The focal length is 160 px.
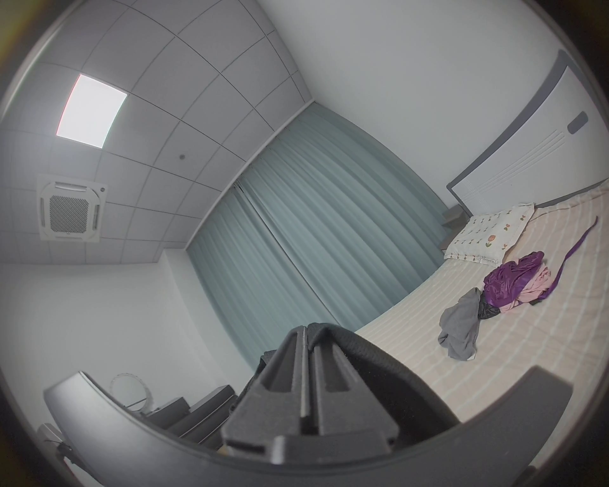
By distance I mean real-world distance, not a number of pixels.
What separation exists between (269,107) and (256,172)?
0.893 meters

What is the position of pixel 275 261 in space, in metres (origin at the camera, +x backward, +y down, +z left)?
(-2.002, 0.220, 0.349)

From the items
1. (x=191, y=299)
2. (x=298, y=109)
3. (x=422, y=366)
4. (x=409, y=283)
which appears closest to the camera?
(x=422, y=366)

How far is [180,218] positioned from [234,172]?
1.109m

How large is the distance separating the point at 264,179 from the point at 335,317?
1952 millimetres

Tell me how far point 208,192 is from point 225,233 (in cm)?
65.8

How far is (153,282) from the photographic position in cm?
209.8

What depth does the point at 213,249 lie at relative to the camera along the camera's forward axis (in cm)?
242.9

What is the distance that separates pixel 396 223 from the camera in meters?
1.541

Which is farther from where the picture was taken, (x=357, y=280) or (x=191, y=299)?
(x=191, y=299)

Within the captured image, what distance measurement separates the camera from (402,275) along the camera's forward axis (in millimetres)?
1497

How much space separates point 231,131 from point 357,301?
2449 mm

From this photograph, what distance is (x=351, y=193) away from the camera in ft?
5.627

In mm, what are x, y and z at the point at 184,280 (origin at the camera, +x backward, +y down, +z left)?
(-2310, 597, 1975)

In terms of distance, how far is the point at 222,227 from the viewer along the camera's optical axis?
2.368 m

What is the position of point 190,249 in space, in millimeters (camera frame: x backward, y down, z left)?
(-2686, 102, 2123)

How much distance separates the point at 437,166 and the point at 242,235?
2.367 meters

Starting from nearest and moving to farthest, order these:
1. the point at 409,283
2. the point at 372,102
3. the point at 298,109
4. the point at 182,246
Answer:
the point at 372,102
the point at 409,283
the point at 298,109
the point at 182,246

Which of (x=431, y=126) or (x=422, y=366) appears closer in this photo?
(x=422, y=366)

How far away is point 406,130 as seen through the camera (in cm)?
108.2

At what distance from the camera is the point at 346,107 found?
1491mm

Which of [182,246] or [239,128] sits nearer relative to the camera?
[239,128]

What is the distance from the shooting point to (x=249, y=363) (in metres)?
2.133
